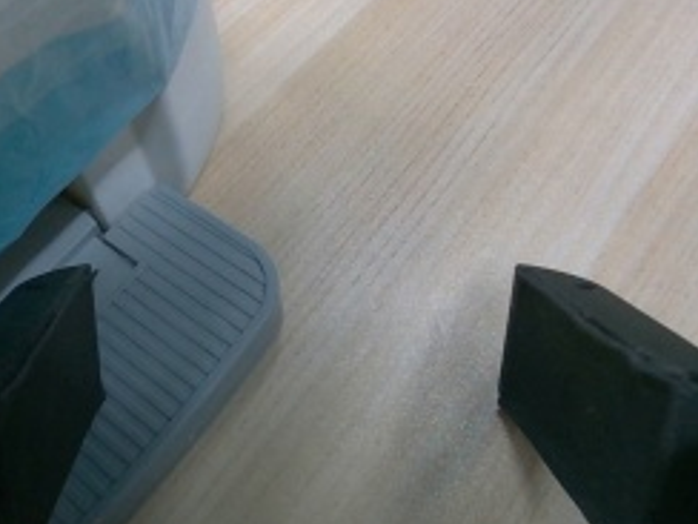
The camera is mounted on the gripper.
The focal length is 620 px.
Input: Is the distance from the camera to the spot at x=456, y=158 greater than the distance to the spot at x=261, y=465? Yes or no?
Output: yes
Input: Looking at this photo, is the ribbed grey foot pedal @ x=170, y=350 farther from the camera than the spot at x=310, y=1? Yes or no?
Output: no
Input: How far is the spot at x=258, y=345 from where the picture was taken (inches)?
Output: 4.5
Input: the depth at the spot at x=215, y=459 (inches)?
Output: 4.2
Input: Ranking the spot at x=682, y=138 and the spot at x=170, y=279 by distance from the camera, which comes out farther?
Output: spot at x=682, y=138
Input: Can you estimate how far the ribbed grey foot pedal @ x=170, y=350 is from the spot at x=310, y=1 (inches)?
Output: 4.5
Input: what is distance between the spot at x=258, y=345 and the spot at x=215, y=459
I need it in inches.
Output: 0.9
